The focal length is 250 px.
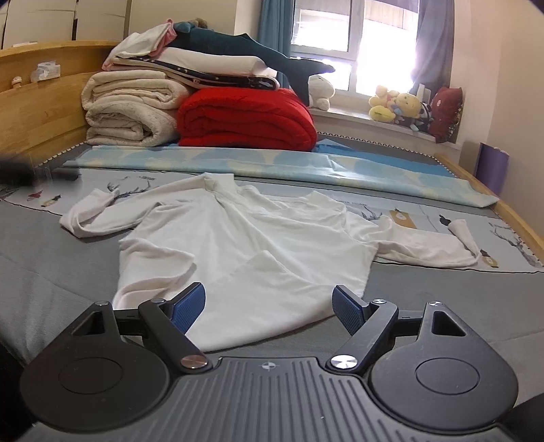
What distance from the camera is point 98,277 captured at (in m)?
0.356

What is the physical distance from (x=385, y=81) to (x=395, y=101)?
79.6 centimetres

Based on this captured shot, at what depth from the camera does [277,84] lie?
953 millimetres

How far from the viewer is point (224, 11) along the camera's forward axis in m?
1.079

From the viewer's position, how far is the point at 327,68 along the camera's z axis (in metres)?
0.907

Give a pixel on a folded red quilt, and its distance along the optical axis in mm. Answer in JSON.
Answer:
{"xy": [245, 119], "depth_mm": 915}

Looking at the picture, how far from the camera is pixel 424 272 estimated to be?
0.427m

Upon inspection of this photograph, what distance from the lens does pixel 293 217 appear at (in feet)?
1.846

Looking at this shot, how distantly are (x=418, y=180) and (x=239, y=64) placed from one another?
0.864 meters

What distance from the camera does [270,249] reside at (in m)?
0.452

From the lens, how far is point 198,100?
88.5cm

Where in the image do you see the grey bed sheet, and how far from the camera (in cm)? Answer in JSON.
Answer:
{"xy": [68, 258], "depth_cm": 37.9}

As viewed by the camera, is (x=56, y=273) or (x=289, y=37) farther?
(x=289, y=37)

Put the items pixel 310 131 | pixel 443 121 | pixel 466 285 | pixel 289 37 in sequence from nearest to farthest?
pixel 466 285
pixel 310 131
pixel 443 121
pixel 289 37

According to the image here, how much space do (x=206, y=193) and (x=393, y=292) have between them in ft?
1.617

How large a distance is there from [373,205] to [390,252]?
0.729 ft

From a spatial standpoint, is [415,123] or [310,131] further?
[415,123]

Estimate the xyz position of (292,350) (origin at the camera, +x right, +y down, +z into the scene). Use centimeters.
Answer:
(2.8, 14.8, 28.8)

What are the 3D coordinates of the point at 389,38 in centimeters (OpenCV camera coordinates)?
(106.7, -168.2, 161.4)

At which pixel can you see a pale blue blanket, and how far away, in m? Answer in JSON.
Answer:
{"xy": [272, 167], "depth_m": 0.821}

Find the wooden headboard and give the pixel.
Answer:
[37,102]
